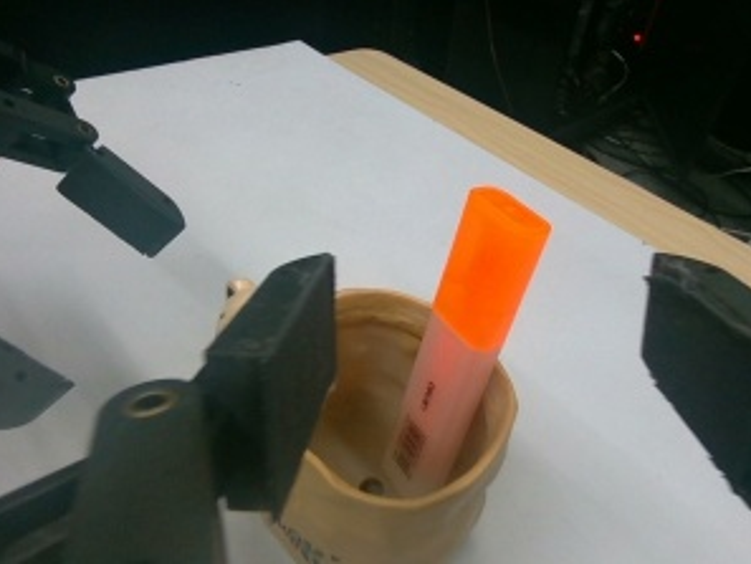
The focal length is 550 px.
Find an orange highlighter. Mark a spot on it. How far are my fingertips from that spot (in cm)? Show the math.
Where the fingertips would meet: pixel (485, 291), depth ≈ 11.2 cm
Orange highlighter: pixel (471, 324), depth ≈ 15.0 cm
Forward = object depth − fingertip depth = 15.0 − 11.2 = 3.8 cm
Right of the fingertips ≈ -0.1 cm
Down from the fingertips ≈ 1.1 cm
Straight-line distance = √(forward² + right² + down²) = √(3.8² + (-0.1)² + 1.1²) = 4.0 cm
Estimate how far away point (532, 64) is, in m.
1.405
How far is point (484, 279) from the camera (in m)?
0.144
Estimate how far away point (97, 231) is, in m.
0.300
